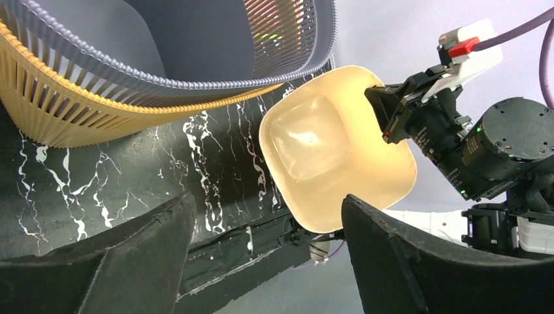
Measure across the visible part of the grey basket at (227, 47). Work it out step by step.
Real size ≈ 19.5 cm
Opposite edges: (34, 53), (330, 53)
Size in pixels = 330 - 34 = 296 px
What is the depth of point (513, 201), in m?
0.30
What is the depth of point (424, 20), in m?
0.74
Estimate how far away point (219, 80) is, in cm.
35.8
